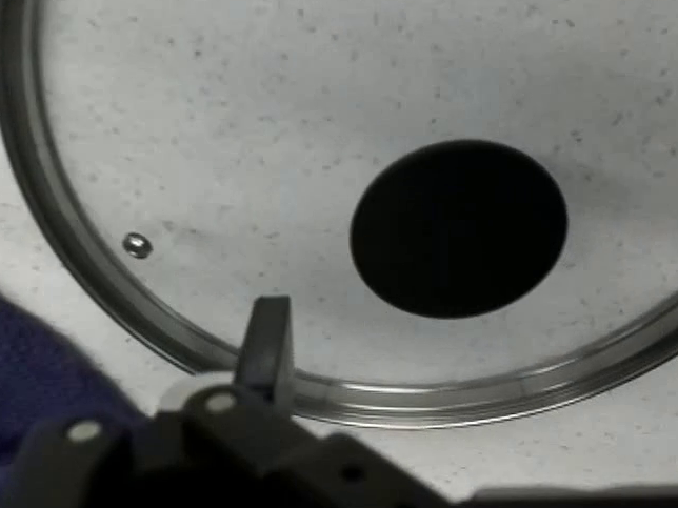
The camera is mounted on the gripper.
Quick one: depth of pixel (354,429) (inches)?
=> 14 in.
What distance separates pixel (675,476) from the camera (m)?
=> 0.37 m.
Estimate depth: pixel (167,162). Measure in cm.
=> 27 cm.
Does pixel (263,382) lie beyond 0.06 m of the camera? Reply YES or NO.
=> YES.
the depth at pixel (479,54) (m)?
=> 0.24 m.
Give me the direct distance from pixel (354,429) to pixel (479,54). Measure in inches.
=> 7 in.
